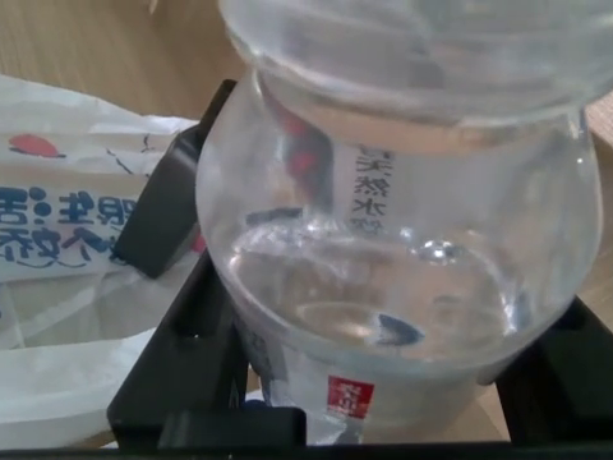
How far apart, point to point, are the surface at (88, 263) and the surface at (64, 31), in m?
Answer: 0.313 m
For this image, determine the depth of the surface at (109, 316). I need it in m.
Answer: 0.250 m
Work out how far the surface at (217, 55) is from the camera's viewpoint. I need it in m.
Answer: 0.659 m
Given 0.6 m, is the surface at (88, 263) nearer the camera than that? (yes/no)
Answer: yes
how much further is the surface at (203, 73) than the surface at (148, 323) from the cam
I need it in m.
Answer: 0.326 m
